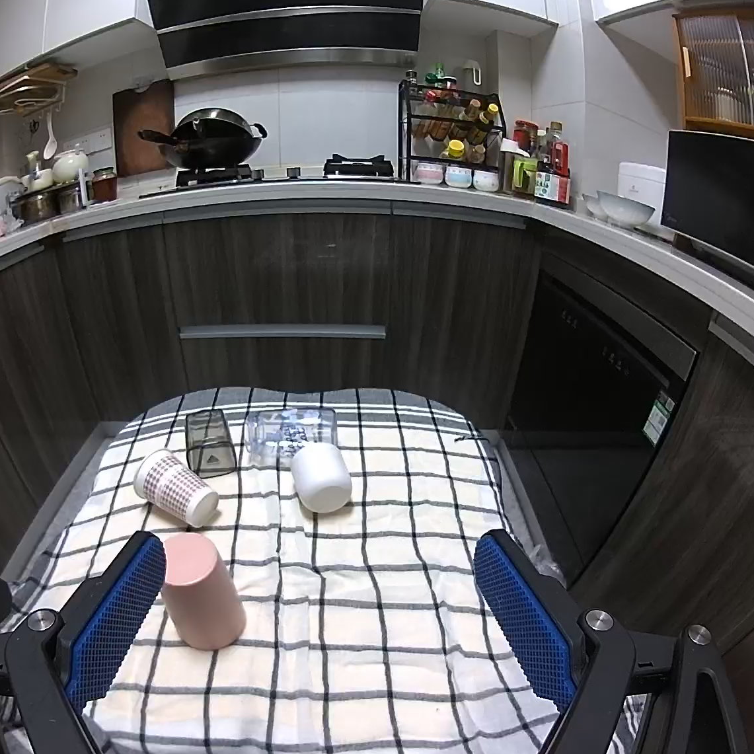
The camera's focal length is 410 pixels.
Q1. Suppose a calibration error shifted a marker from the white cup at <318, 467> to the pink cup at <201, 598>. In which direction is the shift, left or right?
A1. left

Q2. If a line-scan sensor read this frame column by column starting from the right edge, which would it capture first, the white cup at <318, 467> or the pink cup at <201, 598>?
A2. the white cup

